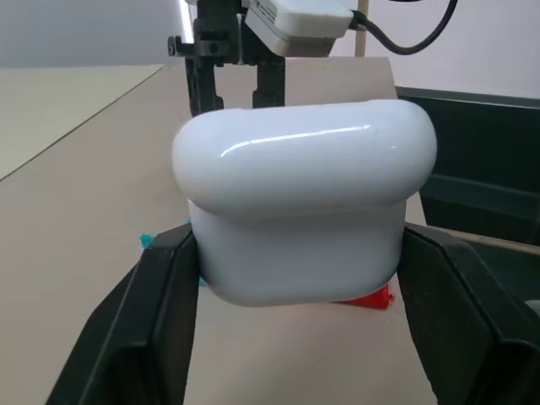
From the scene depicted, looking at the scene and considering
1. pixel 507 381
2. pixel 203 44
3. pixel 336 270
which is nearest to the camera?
pixel 507 381

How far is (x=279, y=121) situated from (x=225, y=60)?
0.183m

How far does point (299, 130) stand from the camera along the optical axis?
7.1cm

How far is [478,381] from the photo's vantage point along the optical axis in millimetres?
63

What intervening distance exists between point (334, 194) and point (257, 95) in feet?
0.677

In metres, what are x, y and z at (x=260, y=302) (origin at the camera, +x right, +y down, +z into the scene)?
(-0.002, 0.024, 0.092)

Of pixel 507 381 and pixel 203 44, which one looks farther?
pixel 203 44

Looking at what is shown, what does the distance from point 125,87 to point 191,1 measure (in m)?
0.386

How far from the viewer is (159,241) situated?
3.28 inches

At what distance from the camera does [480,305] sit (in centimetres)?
6.3

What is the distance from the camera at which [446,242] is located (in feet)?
0.257

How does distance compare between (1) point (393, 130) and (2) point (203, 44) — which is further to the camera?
(2) point (203, 44)

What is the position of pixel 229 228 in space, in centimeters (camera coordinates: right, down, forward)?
(-0.9, 0.6, 8.3)

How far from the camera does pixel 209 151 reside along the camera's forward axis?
0.229ft

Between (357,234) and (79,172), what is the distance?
33.7 cm

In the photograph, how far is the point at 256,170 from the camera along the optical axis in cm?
7.0

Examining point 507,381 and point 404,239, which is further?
point 404,239

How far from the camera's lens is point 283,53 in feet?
0.654

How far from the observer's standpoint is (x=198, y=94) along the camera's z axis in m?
0.254

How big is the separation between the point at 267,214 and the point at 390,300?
150mm

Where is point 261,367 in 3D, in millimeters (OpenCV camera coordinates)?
(-4, 76, 176)

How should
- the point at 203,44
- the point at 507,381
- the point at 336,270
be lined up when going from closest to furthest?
the point at 507,381 → the point at 336,270 → the point at 203,44
